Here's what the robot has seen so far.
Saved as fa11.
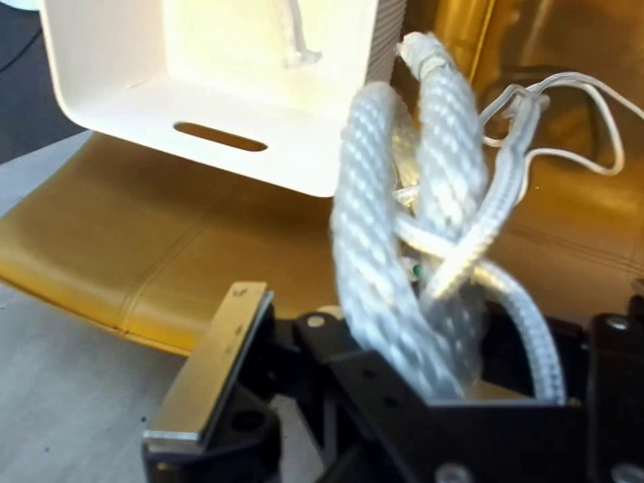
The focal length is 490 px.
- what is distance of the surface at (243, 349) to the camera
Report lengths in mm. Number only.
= 113
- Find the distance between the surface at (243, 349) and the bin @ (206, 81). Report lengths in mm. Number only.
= 515
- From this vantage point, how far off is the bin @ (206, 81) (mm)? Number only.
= 570
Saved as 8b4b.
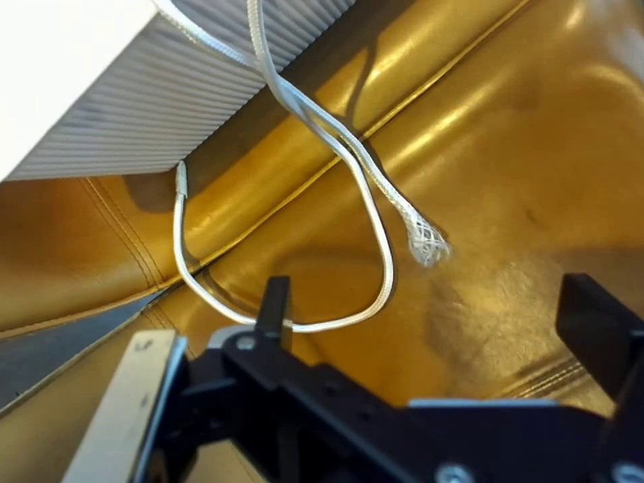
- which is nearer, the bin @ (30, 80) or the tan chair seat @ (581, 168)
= bin
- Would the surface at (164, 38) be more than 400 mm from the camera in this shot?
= no
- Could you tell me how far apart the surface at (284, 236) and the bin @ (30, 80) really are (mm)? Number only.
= 189
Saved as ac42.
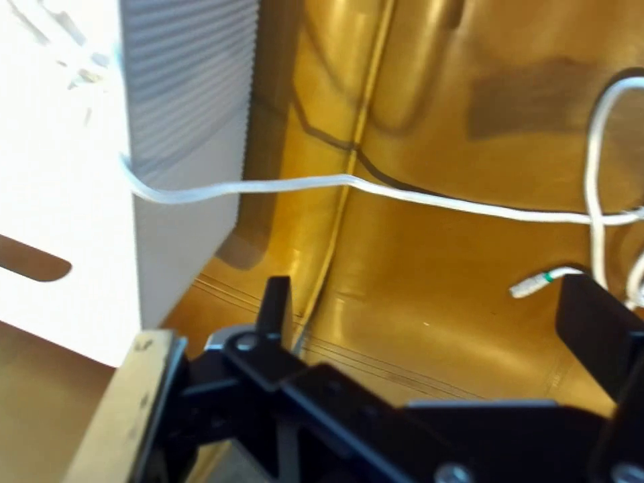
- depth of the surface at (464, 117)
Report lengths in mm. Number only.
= 321
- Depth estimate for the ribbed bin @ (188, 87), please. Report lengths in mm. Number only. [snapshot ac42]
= 254
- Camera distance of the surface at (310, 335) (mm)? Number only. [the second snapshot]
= 381
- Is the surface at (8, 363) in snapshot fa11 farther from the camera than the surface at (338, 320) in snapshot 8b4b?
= yes
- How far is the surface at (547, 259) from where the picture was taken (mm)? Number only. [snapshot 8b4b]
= 329
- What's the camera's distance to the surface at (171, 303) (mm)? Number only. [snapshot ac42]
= 321
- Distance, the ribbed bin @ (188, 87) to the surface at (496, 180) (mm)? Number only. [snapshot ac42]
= 208
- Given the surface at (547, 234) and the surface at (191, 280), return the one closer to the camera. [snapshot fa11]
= surface at (191, 280)
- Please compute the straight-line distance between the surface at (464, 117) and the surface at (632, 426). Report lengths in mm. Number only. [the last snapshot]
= 271
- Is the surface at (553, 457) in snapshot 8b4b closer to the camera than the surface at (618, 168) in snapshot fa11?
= yes
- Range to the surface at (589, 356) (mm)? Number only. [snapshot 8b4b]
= 138
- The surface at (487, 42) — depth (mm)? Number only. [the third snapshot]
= 295
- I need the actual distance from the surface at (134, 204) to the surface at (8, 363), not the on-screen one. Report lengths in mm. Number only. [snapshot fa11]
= 220
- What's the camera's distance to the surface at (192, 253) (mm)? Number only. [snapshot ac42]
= 332
